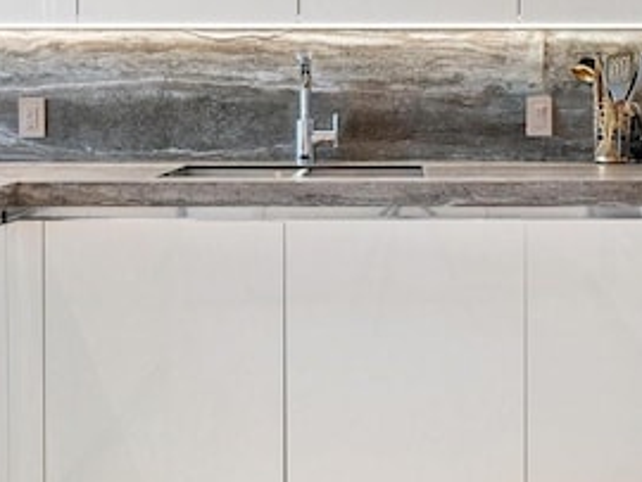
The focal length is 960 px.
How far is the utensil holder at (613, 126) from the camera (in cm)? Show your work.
Opposite edges: (606, 95), (605, 164)
Physical size ≈ 18.3 cm
Size in pixels = √((606 − 605)² + (164 − 95)²) = 69 px
Distance from the camera = focal length × physical size ÷ size in pixels = 960 × 18.3 ÷ 69 = 254.6 cm
